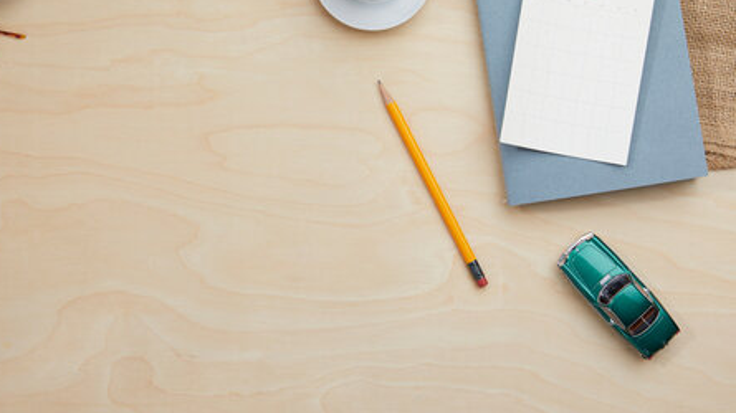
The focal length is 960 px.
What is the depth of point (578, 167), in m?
0.840
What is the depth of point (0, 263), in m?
0.859
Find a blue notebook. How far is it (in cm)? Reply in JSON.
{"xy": [662, 61], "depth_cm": 83.9}
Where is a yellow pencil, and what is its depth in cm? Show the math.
Position in the image: (432, 187)
Endpoints: (377, 81), (483, 286)
Span in the image = √((483 − 377)² + (286 − 81)²) = 231 px
True span ≈ 20.3 cm
Depth = focal length × true span ÷ span in the image = 960 × 20.3 ÷ 231 = 84.4 cm
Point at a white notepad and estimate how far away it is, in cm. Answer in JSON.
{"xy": [578, 61], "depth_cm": 84.0}
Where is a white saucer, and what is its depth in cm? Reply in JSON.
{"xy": [371, 9], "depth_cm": 84.2}
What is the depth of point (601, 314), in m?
0.839
